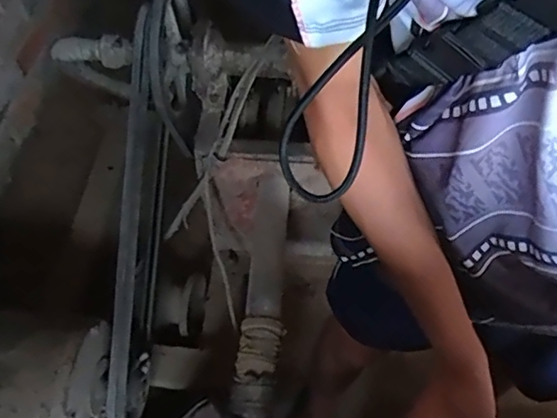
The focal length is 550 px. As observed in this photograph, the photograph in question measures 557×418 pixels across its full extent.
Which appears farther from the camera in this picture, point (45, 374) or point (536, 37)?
point (45, 374)

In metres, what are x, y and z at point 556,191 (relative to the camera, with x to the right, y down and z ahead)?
(0.181, -0.011, 0.350)

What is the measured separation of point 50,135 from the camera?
6.129 ft

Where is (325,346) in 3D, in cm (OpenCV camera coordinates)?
(9.1, 25.9, 104.0)

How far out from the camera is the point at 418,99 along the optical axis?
435mm

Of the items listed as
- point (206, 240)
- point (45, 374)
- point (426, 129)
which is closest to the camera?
point (426, 129)

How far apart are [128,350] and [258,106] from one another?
0.597 m

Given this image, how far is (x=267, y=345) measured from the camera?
0.989 m

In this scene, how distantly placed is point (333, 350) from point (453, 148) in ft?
2.244

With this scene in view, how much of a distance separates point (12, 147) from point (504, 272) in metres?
1.602

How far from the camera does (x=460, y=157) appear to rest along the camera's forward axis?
15.47 inches

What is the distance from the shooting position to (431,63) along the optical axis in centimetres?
38.6

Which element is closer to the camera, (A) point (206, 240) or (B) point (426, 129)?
(B) point (426, 129)

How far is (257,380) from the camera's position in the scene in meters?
0.948

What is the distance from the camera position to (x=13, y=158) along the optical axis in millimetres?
1704

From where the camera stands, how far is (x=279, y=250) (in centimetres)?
110.6

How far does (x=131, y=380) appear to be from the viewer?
3.640 feet

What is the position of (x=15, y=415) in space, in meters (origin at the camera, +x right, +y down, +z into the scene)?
(-0.460, 0.364, 0.998)

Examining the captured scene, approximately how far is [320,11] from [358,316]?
0.481 metres

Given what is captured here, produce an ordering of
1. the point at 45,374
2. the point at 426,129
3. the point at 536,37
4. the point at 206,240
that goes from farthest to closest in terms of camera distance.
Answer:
the point at 206,240, the point at 45,374, the point at 426,129, the point at 536,37

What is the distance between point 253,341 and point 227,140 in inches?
15.73

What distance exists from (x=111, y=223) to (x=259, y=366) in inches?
31.85
